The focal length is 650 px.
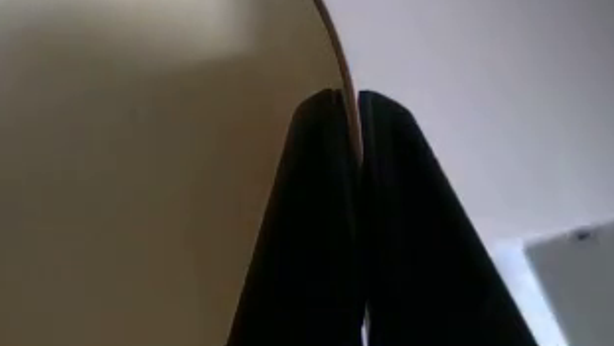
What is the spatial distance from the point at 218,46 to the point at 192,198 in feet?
0.131

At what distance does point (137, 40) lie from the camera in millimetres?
166

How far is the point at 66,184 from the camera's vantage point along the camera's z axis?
17.0cm

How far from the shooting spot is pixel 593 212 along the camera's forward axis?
6.82 inches

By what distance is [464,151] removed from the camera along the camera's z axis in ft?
0.567

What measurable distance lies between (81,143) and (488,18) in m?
0.113

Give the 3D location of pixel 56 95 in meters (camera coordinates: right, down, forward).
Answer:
(-0.066, -0.020, 0.168)

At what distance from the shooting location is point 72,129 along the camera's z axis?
6.64 inches

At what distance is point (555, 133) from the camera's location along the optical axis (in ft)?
0.568

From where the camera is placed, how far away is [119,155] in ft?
0.556

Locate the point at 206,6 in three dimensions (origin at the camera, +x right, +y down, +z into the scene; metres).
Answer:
(-0.026, -0.042, 0.162)

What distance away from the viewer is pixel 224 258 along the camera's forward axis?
0.168 m

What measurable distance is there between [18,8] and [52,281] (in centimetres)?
7.1

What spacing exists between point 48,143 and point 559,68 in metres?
0.137

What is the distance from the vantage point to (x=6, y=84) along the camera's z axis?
0.167 metres

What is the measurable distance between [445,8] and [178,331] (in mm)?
110

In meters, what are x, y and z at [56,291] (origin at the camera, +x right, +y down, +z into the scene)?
(-0.065, 0.030, 0.169)

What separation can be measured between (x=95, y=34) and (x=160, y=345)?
0.081 metres
